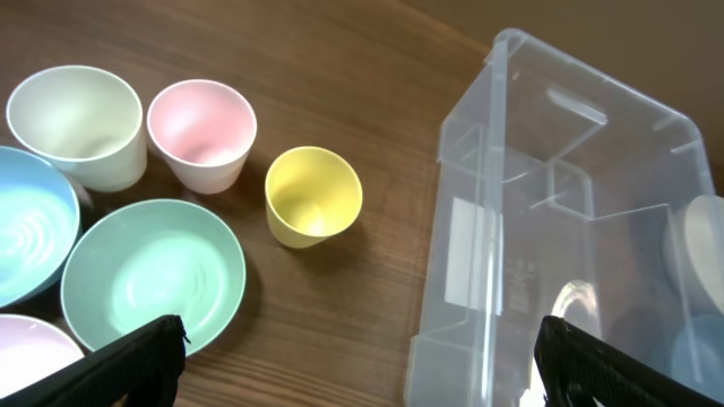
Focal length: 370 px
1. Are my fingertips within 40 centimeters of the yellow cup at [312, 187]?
Yes.
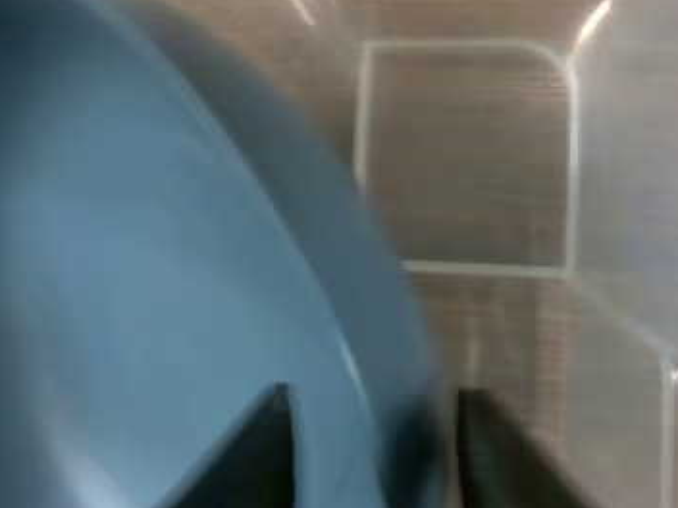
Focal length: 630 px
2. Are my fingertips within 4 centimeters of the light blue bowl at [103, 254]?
No.
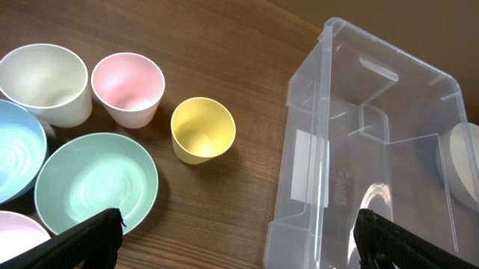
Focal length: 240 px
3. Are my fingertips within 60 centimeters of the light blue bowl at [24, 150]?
Yes.
